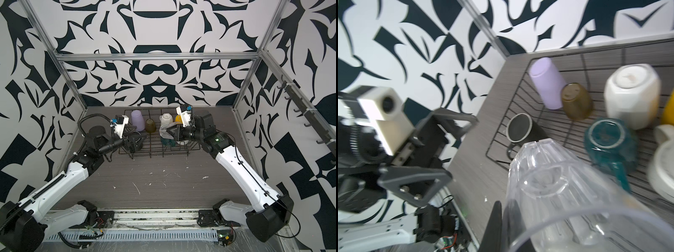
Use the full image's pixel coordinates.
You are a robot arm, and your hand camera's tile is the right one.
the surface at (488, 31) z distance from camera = 73.4 cm.
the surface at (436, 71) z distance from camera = 65.2 cm.
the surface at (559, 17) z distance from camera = 50.2 cm.
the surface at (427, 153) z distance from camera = 23.3 cm.
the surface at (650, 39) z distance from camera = 39.8 cm.
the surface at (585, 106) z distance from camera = 34.4 cm.
